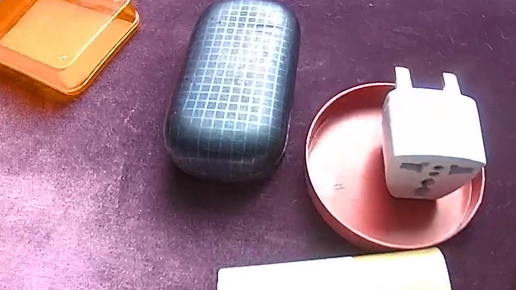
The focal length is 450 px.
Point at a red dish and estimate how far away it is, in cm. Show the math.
Pixel: (349, 197)
Endpoints: (318, 112), (446, 240)
Size in the image = √((446 - 318)² + (240 - 112)²) = 181 px
Real size ≈ 7.5 cm
Depth = focal length · real size / size in the image = 450 · 7.5 / 181 = 18.6 cm
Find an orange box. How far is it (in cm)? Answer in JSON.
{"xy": [58, 30], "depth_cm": 19.3}
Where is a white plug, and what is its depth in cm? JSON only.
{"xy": [431, 140], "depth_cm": 15.1}
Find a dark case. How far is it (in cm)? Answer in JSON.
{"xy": [232, 90], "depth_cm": 16.4}
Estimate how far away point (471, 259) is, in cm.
17.6
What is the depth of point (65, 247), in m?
0.16
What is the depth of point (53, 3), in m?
0.20
